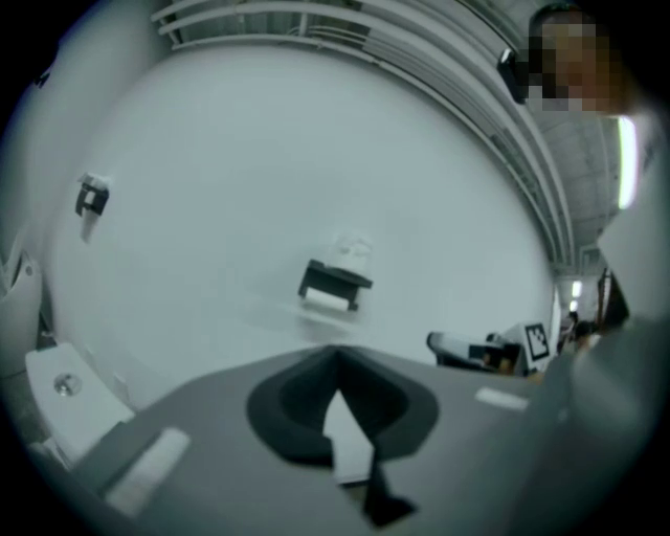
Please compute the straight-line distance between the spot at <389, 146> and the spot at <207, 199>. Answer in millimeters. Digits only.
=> 754
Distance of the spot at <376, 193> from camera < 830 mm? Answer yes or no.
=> Yes
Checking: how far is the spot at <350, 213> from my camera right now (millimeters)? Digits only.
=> 509
